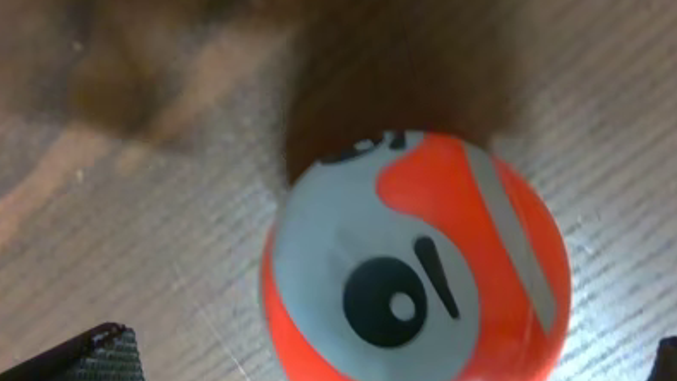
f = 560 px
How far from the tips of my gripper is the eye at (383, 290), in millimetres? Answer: 21 millimetres
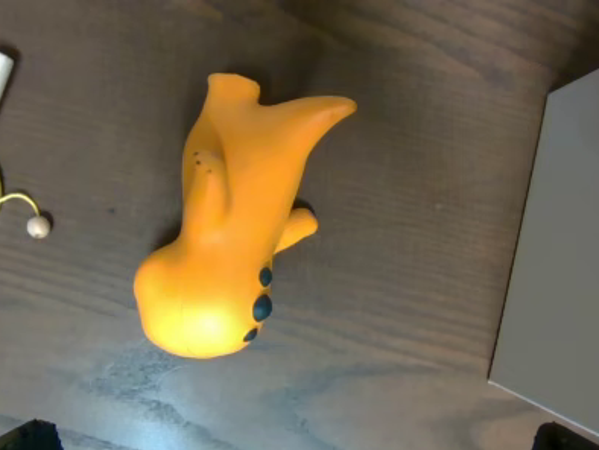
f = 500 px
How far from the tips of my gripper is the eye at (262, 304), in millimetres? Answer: 142 millimetres
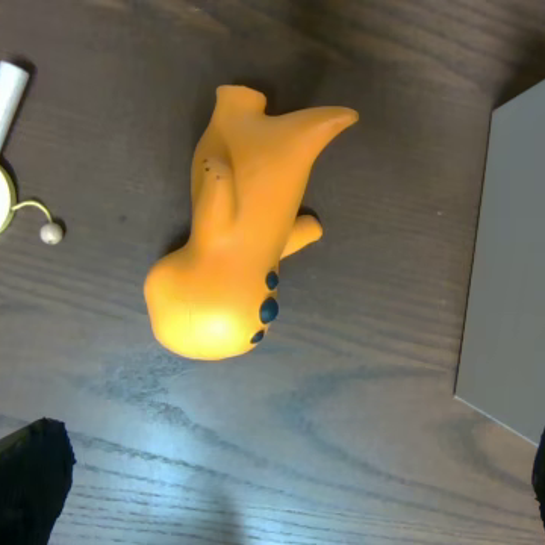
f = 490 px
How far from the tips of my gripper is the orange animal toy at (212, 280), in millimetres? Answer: 146 millimetres
